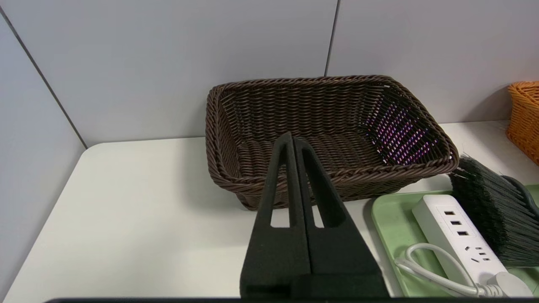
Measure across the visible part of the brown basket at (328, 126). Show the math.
Actual size: about 29.9 cm
Edges: (206, 149), (439, 126)
Apparent size = sqrt((439 - 206)^2 + (149 - 126)^2) = 234 px
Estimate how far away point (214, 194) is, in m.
0.393
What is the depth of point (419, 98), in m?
0.475
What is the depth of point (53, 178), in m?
0.384
